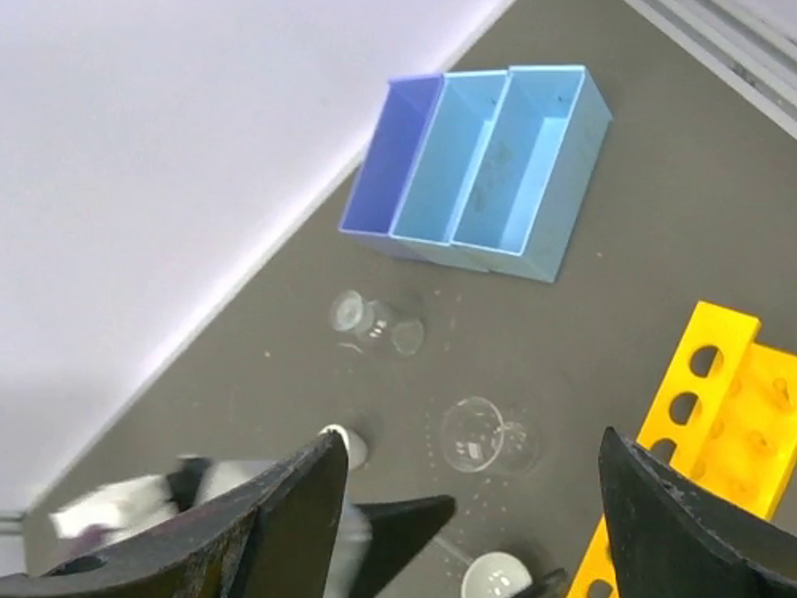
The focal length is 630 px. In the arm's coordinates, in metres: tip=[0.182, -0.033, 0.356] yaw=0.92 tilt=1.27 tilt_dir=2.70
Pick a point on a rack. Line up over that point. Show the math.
Rack: at (743, 417)
Where the gripper would land: (747, 530)
Gap right in the image ≈ 0.012 m
Gap up in the image ≈ 0.072 m
Image right, in the arm's axes = (cos(yaw), sin(yaw)) = (cos(0.92), sin(0.92)) = (0.606, 0.796)
Image up, in the arm's axes = (-sin(yaw), cos(yaw)) = (-0.796, 0.606)
Move = gap right · image right + gap up · image up = 0.012 · (0.606, 0.796) + 0.072 · (-0.796, 0.606) = (-0.050, 0.053) m
Target = tip + move = (0.182, -0.033) + (-0.050, 0.053) = (0.132, 0.020) m
Distance to move = √((-0.050)² + 0.053²) = 0.073 m
Lined up already (within 0.02 m)? 0.073 ≥ 0.02, so no
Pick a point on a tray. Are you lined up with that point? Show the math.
Tray: at (481, 172)
Where the gripper would land: (747, 530)
Gap right in the image ≈ -0.169 m
Gap up in the image ≈ 0.303 m
Image right, in the arm's axes = (cos(yaw), sin(yaw)) = (cos(0.92), sin(0.92)) = (0.606, 0.796)
Image up, in the arm's axes = (-sin(yaw), cos(yaw)) = (-0.796, 0.606)
Move = gap right · image right + gap up · image up = -0.169 · (0.606, 0.796) + 0.303 · (-0.796, 0.606) = (-0.344, 0.049) m
Target = tip + move = (0.182, -0.033) + (-0.344, 0.049) = (-0.162, 0.016) m
Distance to move = √((-0.344)² + 0.049²) = 0.347 m
Lined up (within 0.02 m)? 0.347 ≥ 0.02, so no
